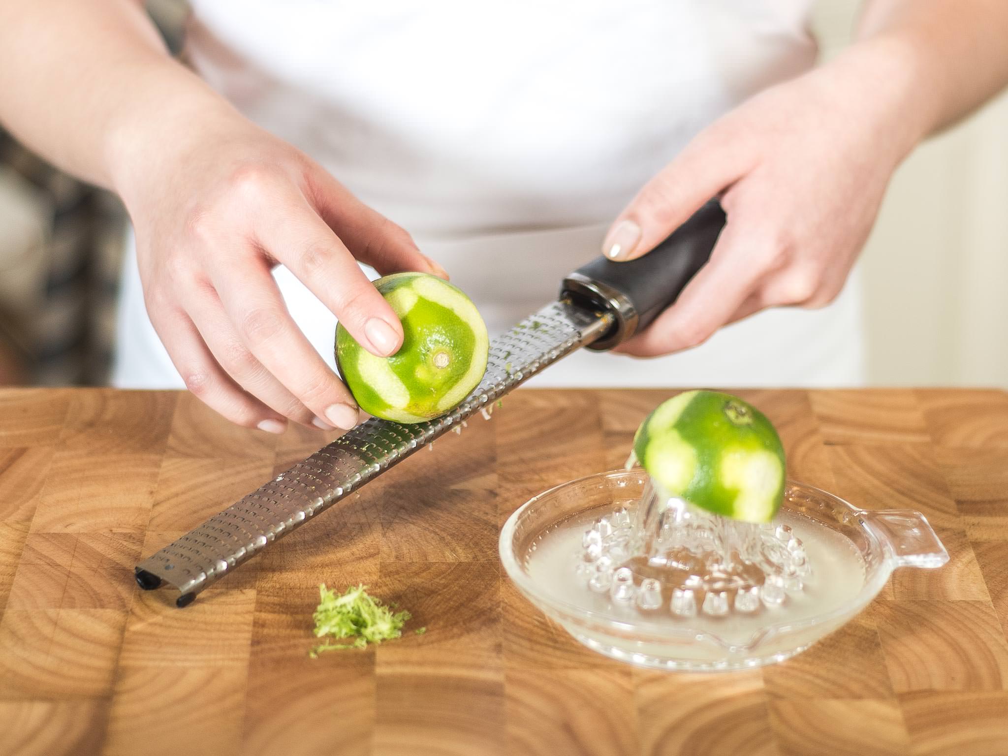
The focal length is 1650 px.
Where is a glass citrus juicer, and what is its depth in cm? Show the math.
Position in the image: (705, 569)
Edges: (505, 569), (940, 565)
Apparent size = √((940 − 505)² + (569 − 565)²) = 435 px
Real size ≈ 15.0 cm
Distance = focal length × real size ÷ apparent size = 1650 × 15.0 ÷ 435 = 56.9 cm
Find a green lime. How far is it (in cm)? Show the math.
Position in the image: (715, 455)
Edges: (646, 417), (783, 493)
Apparent size = √((783 − 646)² + (493 − 417)²) = 157 px
Real size ≈ 5.1 cm
Distance = focal length × real size ÷ apparent size = 1650 × 5.1 ÷ 157 = 53.6 cm
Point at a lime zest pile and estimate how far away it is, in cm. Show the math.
Position in the image: (354, 619)
Edges: (312, 618), (425, 628)
Apparent size = √((425 − 312)² + (628 − 618)²) = 113 px
Real size ≈ 3.8 cm
Distance = focal length × real size ÷ apparent size = 1650 × 3.8 ÷ 113 = 55.5 cm
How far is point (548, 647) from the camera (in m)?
0.552
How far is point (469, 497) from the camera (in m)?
0.635
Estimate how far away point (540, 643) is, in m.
0.554
